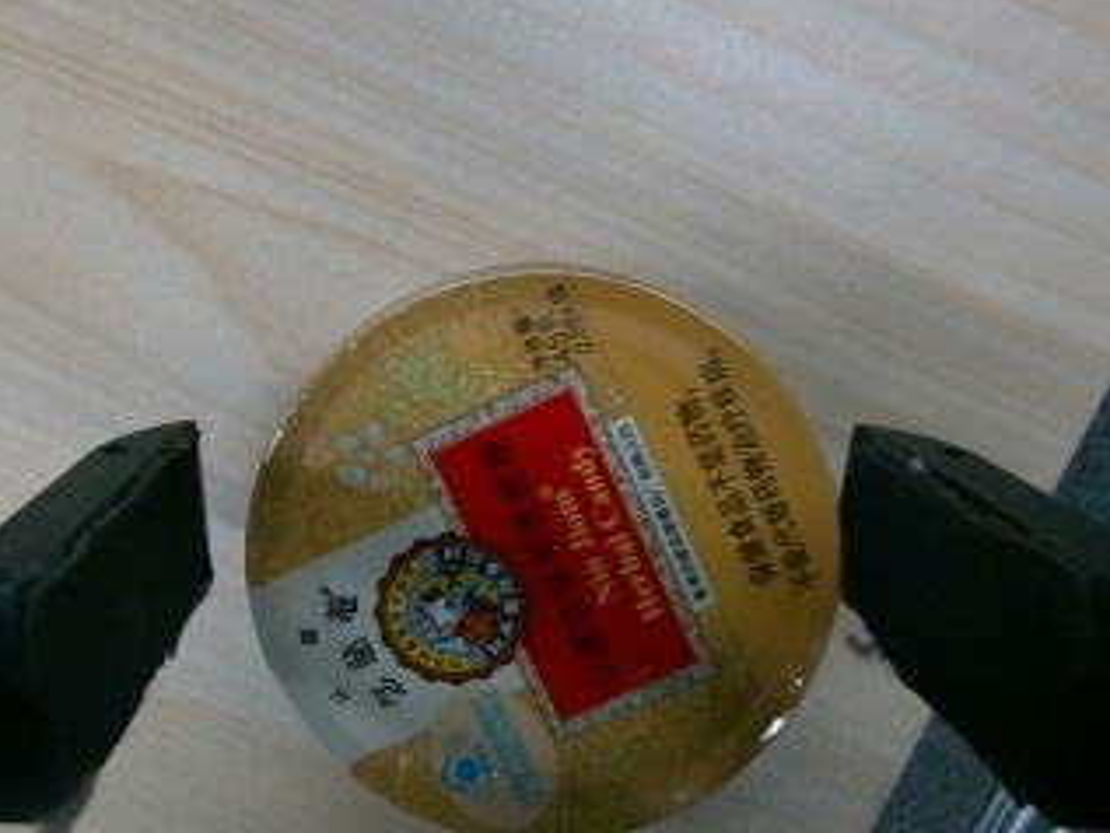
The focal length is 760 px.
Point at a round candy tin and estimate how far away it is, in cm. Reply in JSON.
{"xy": [544, 551], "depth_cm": 9.0}
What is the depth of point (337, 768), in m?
0.119
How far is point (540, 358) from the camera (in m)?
0.087
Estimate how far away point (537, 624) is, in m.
0.091
